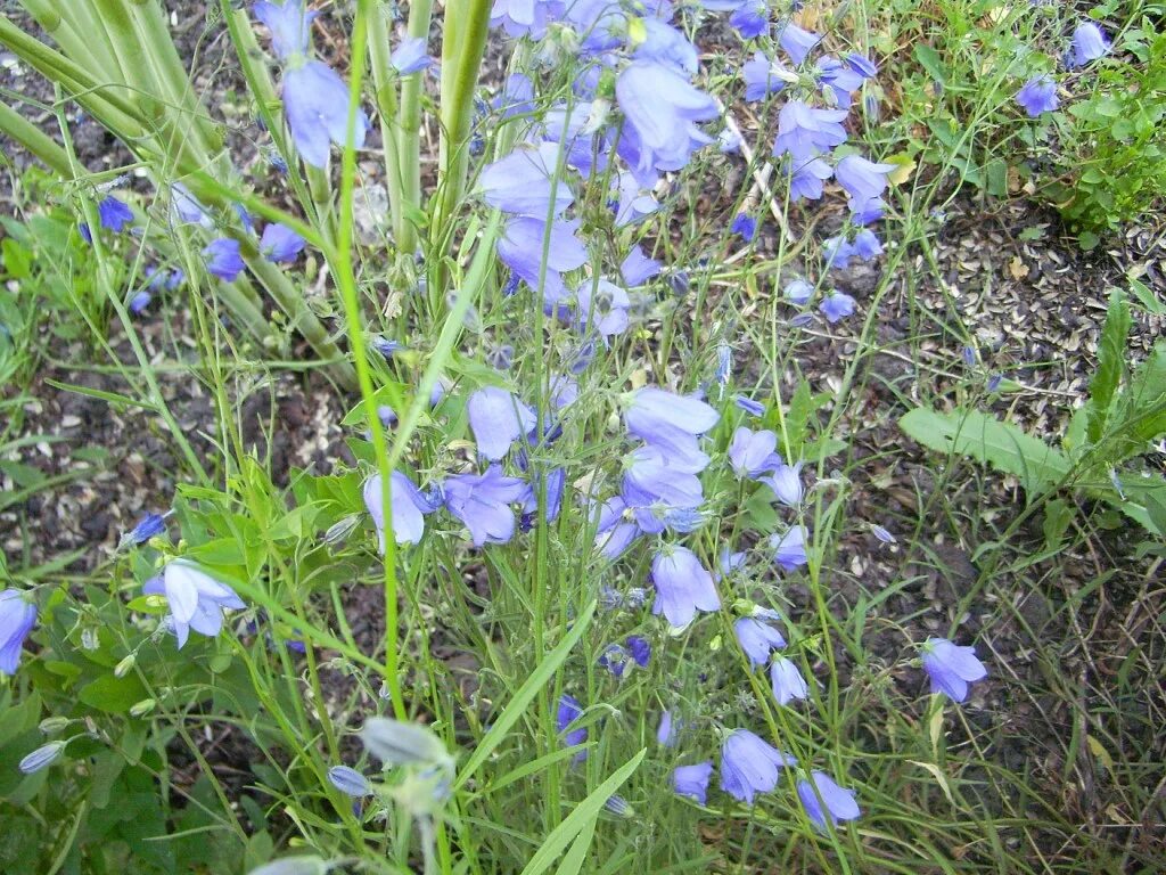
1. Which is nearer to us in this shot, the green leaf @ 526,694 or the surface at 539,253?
the green leaf @ 526,694
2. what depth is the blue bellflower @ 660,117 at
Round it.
29cm
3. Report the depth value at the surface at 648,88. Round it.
29cm
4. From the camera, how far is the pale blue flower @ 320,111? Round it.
27cm
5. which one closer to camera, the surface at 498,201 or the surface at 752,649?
the surface at 498,201
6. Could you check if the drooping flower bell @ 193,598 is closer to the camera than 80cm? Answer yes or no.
yes
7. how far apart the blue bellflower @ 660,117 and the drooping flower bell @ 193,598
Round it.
17cm
